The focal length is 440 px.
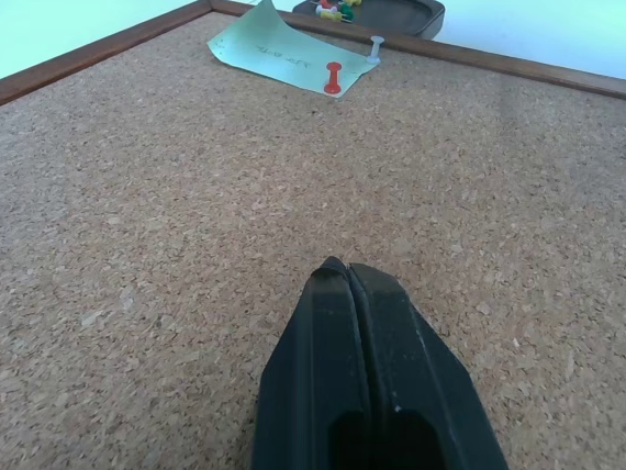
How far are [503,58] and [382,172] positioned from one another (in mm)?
130

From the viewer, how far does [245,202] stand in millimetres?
145

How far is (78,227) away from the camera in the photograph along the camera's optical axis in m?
0.13

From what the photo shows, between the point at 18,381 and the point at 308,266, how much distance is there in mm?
76

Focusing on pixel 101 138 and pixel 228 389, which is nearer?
pixel 228 389

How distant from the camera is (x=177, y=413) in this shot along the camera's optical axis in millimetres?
93

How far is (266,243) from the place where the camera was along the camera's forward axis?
5.15 inches

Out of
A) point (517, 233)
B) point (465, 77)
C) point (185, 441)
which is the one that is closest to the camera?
point (185, 441)

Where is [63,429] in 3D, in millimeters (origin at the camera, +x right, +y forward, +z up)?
(-53, 89, -41)

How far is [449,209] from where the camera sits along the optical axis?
0.14m

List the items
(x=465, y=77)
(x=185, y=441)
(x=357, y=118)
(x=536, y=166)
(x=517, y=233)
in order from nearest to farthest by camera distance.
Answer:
(x=185, y=441) < (x=517, y=233) < (x=536, y=166) < (x=357, y=118) < (x=465, y=77)

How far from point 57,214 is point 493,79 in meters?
0.21

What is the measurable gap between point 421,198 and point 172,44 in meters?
0.18

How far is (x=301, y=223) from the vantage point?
0.14 metres

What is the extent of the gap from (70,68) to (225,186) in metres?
0.13

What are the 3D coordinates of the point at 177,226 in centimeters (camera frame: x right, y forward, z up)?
(-4.3, 13.5, 0.2)

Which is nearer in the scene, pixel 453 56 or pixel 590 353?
pixel 590 353

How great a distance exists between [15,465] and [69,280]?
0.05 m

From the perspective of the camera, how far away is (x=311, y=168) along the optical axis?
160 mm

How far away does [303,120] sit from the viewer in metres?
0.18

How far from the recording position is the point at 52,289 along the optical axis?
0.380 feet

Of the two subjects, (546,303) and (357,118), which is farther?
(357,118)

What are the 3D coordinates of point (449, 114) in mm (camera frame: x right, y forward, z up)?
(60, 192, 53)
